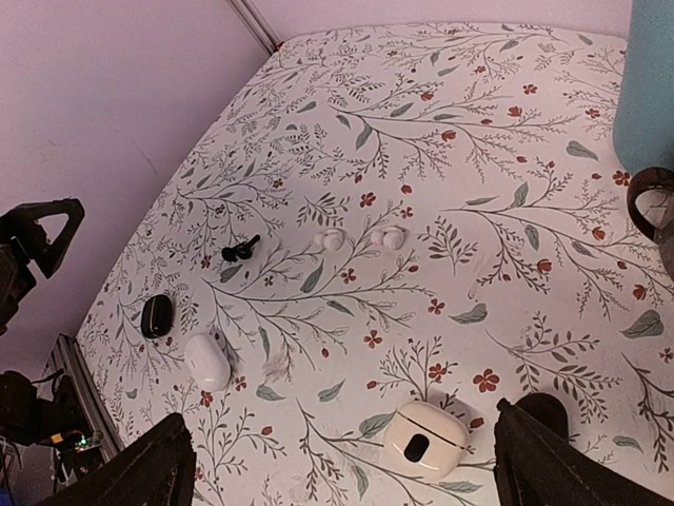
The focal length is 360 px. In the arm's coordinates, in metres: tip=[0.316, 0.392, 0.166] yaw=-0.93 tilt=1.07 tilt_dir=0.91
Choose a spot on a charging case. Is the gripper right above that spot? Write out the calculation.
Charging case: at (206, 363)
Spot straight below the gripper: (438, 440)
Error right in the image ~ -0.209 m
Error up in the image ~ 0.076 m
Image right, in the arm's axes = (cos(yaw), sin(yaw)) = (cos(-0.93), sin(-0.93)) = (0.598, -0.802)
Image up, in the arm's axes = (-sin(yaw), cos(yaw)) = (0.802, 0.598)
Move = error right * image right + error up * image up = -0.209 * (0.598, -0.802) + 0.076 * (0.802, 0.598) = (-0.064, 0.213) m
Target = tip + move = (0.316, 0.392) + (-0.064, 0.213) = (0.252, 0.605) m
Length of the move = sqrt((-0.064)**2 + 0.213**2) = 0.222 m
Lined up (within 0.02 m)? 0.222 >= 0.02, so no
